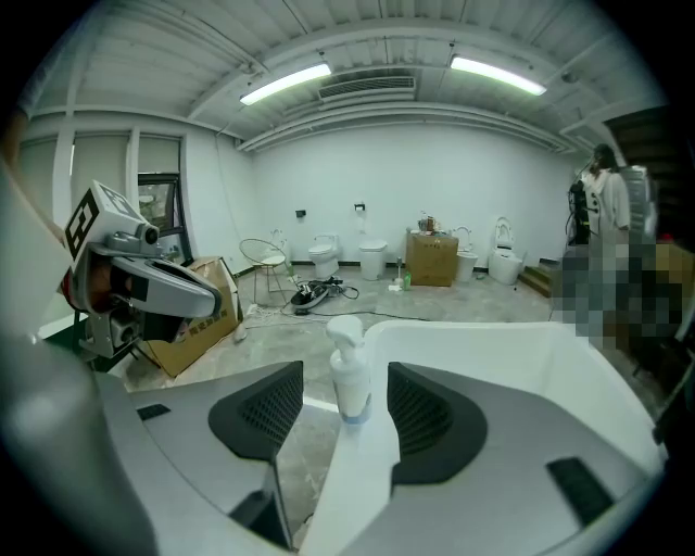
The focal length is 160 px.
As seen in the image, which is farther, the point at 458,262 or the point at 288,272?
the point at 288,272

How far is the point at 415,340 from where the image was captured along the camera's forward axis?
398 mm

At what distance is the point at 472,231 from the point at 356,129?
2503 mm

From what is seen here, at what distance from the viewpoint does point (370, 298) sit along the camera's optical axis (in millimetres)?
1779

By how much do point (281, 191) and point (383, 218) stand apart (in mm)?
1975

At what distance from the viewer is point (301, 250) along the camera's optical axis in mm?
3122

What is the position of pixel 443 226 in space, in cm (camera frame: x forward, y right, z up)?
(229.6, 158.2, 88.6)

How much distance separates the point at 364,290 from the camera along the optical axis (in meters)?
1.961

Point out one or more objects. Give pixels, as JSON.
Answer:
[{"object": "bottle", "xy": [351, 374]}]

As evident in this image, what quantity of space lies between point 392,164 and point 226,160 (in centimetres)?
285.2

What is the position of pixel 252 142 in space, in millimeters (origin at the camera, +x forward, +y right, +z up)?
(2143, -1615, 2463)

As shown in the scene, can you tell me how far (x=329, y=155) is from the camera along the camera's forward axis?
7.707ft

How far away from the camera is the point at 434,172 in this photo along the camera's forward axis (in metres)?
2.036

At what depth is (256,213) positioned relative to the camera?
3033 millimetres

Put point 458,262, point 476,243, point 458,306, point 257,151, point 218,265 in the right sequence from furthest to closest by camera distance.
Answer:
point 257,151
point 476,243
point 458,262
point 458,306
point 218,265

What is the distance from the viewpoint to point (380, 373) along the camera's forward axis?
345 mm

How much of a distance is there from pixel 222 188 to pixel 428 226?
3.372 metres

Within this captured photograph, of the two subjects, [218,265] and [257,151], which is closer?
[218,265]
